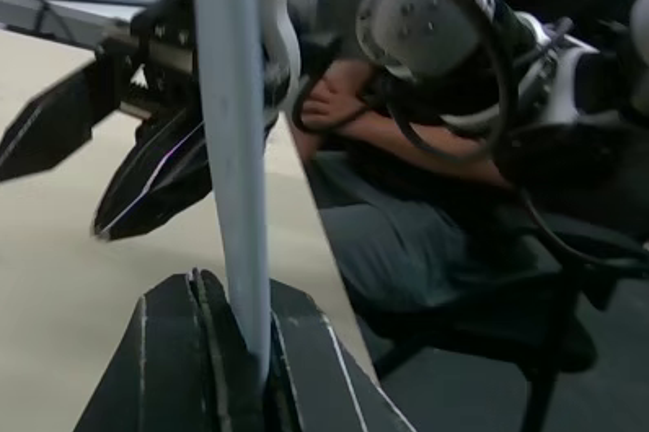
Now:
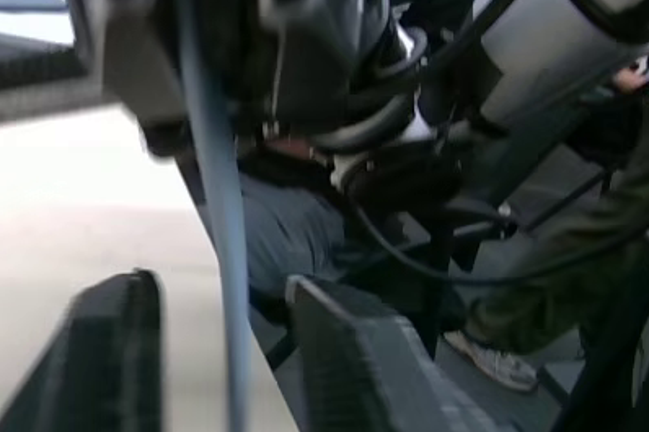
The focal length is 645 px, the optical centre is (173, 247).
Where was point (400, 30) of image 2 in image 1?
[527, 27]
